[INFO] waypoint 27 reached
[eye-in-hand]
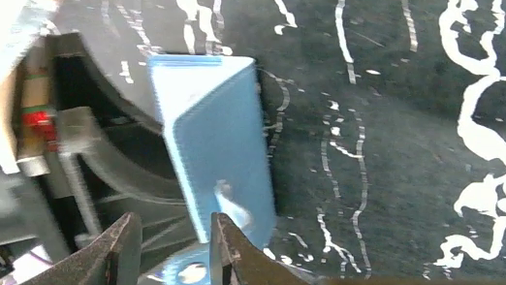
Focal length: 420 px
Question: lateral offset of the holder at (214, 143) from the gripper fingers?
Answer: right by 1.8 cm

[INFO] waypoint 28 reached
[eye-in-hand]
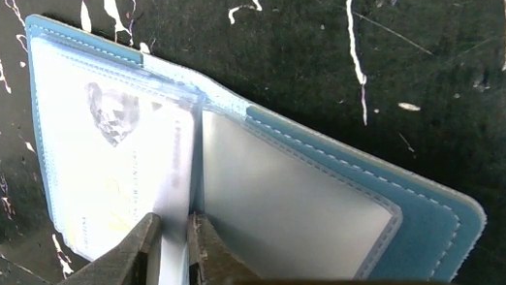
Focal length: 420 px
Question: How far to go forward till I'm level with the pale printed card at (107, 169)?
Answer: 1.7 cm

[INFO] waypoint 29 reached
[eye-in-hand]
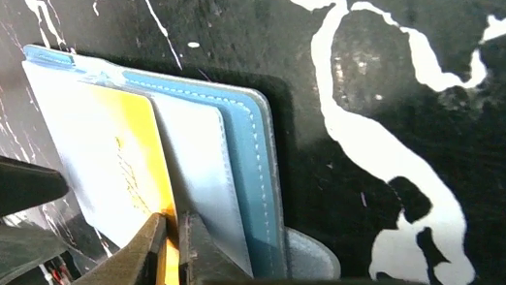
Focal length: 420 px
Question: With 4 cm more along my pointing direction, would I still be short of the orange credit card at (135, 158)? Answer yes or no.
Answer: no

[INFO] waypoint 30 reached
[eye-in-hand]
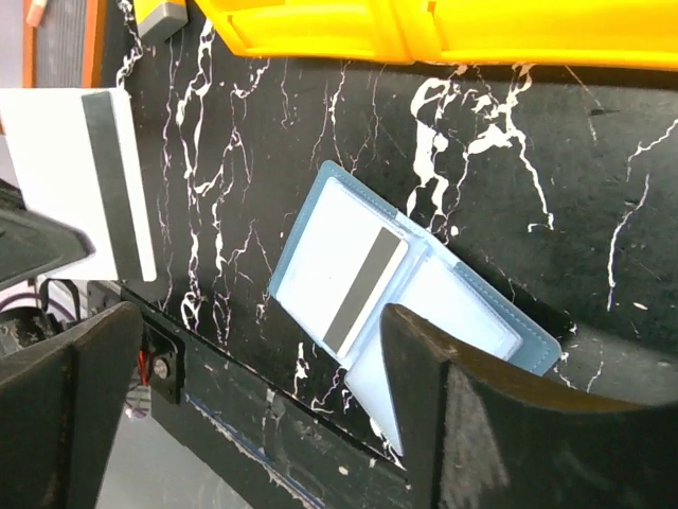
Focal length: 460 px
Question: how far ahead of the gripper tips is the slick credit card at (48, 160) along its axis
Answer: 7.1 cm

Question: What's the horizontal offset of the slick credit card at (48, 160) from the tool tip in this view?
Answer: left by 8.8 cm

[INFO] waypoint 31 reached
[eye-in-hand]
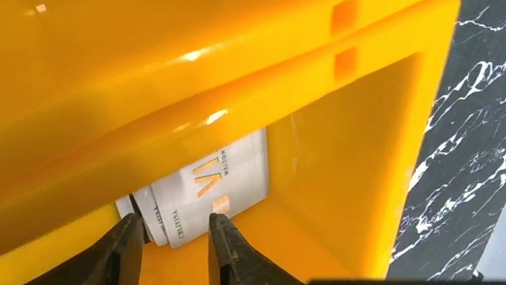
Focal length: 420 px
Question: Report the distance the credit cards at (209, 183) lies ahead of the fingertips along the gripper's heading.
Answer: 2.5 cm

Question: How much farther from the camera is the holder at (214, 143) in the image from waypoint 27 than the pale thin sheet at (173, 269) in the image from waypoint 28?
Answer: 3.8 cm

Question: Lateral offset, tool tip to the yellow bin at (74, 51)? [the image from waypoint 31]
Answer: left by 1.2 cm

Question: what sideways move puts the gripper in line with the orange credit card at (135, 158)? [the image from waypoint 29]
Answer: left by 1.3 cm

